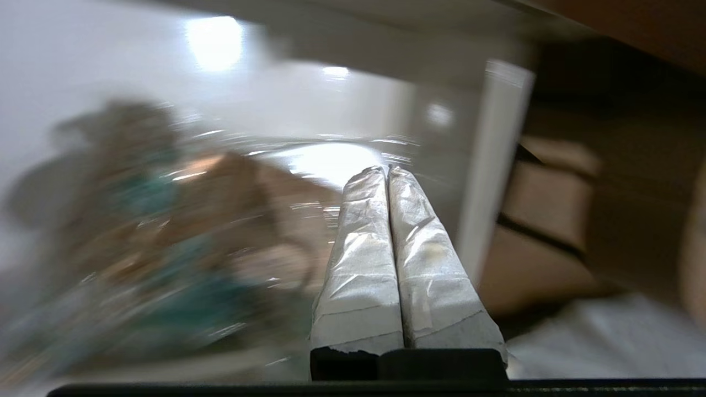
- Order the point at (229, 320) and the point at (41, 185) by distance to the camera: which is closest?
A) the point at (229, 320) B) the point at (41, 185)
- A
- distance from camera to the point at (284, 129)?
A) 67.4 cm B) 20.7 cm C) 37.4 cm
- C
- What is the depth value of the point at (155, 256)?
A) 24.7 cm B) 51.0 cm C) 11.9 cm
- A
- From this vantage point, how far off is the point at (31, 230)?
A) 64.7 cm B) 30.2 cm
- B
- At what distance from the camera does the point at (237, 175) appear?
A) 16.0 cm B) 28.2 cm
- B
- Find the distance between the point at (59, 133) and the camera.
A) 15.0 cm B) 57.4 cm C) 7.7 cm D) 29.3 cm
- D
